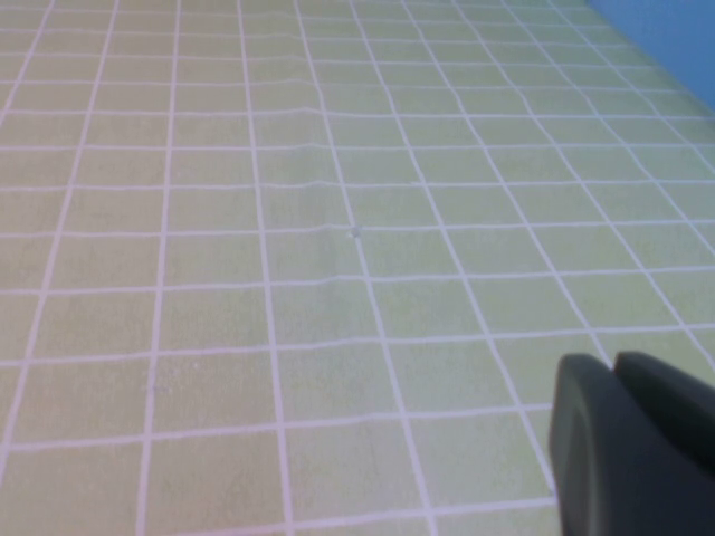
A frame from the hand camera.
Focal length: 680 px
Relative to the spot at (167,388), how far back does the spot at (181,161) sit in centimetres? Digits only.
12.0
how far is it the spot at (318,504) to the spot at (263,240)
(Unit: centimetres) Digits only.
15.0
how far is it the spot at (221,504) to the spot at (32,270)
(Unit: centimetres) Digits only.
15.6
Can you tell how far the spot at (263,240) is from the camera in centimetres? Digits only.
34.7
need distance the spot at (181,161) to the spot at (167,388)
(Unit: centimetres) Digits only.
16.6
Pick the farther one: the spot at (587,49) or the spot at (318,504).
spot at (587,49)
